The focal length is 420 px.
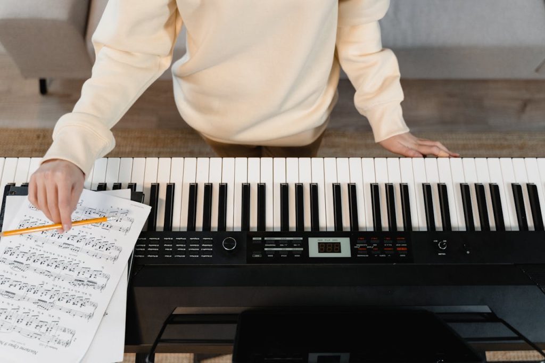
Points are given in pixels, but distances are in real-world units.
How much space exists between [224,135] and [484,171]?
27.2 inches

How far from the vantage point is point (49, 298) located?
833 mm

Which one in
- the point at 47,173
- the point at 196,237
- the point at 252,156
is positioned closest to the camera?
the point at 47,173

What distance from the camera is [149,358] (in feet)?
2.37

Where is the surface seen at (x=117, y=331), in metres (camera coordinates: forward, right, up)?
(0.84, -0.31, -0.30)

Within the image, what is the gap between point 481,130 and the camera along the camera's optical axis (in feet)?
6.47

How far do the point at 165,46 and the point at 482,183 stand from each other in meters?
0.82

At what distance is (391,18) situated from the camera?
1705 mm

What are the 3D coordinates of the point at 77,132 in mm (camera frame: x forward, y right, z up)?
(806, -376, 94)

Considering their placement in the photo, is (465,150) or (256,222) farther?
(465,150)

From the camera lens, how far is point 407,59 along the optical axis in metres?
1.75

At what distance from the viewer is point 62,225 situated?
80 cm

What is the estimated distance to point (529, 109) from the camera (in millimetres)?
2018

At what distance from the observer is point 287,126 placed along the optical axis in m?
1.13

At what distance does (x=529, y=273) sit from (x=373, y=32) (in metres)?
0.66

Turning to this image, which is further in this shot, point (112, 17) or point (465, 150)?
point (465, 150)

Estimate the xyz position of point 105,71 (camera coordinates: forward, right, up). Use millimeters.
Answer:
(859, -344, 227)

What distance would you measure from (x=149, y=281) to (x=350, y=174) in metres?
0.53

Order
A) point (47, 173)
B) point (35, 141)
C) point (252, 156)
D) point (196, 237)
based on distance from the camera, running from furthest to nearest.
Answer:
point (35, 141) > point (252, 156) > point (196, 237) > point (47, 173)

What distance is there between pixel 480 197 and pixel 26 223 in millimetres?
1036

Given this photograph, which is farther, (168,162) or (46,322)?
(168,162)

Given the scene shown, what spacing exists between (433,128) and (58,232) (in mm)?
1668

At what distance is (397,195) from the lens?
1.01m
